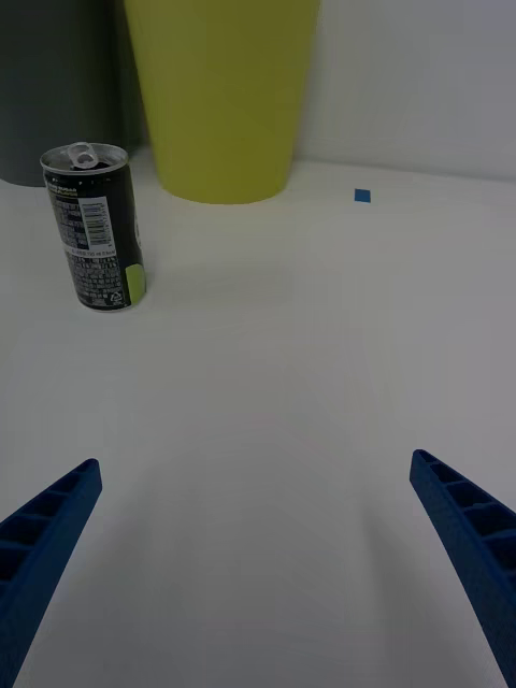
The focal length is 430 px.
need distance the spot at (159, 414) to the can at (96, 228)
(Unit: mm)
123 millimeters.
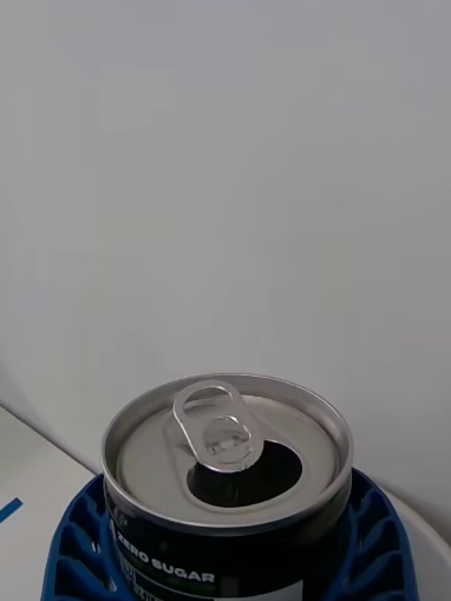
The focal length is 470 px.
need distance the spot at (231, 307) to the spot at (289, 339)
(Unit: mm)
40 millimeters.
